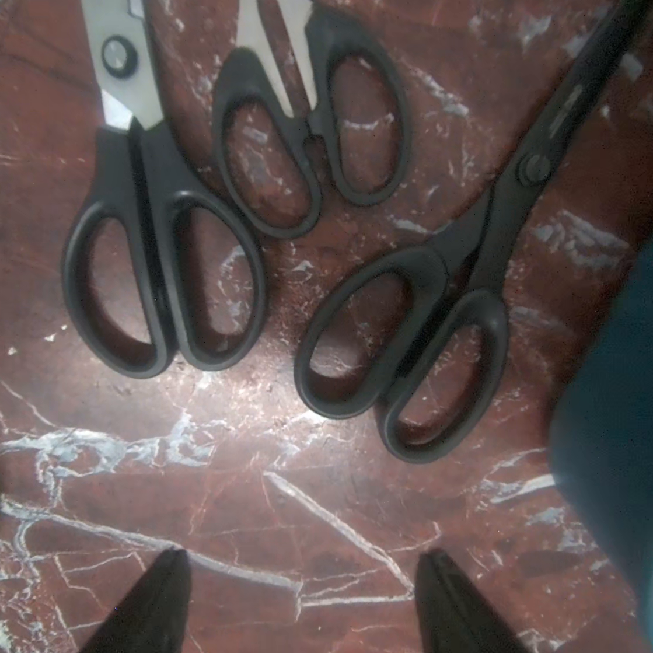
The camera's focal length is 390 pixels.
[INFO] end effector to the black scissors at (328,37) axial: 7 cm.
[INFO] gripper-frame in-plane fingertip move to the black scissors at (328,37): 1 cm to the right and 11 cm up.
